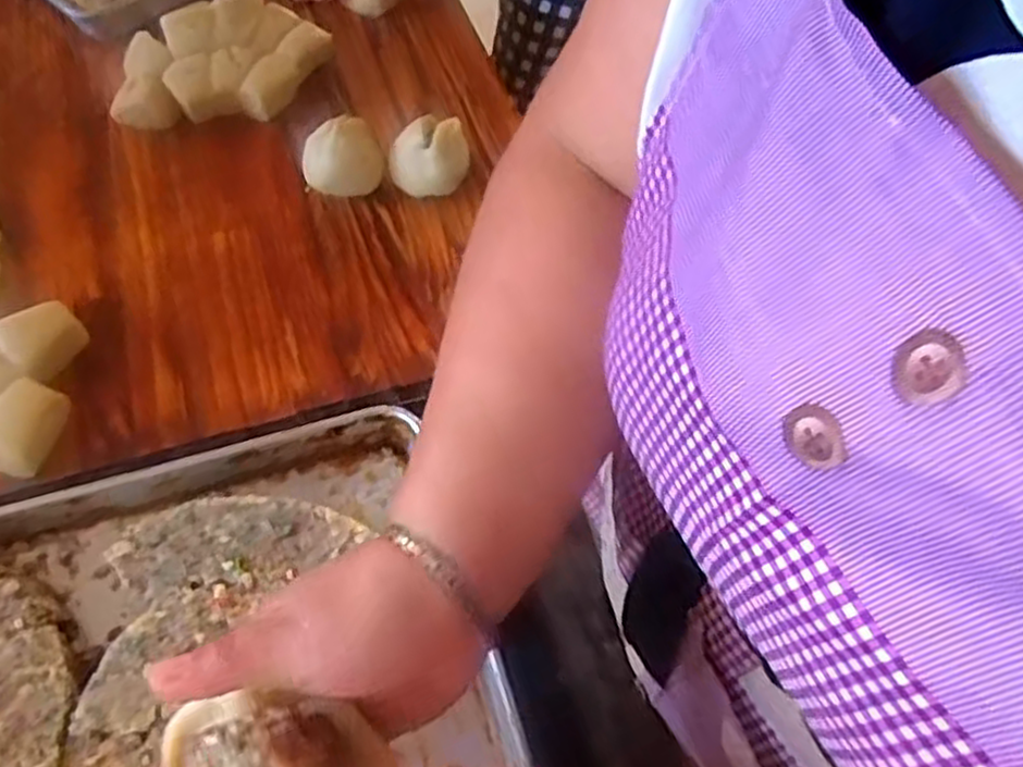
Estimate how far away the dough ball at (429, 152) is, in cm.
74.3
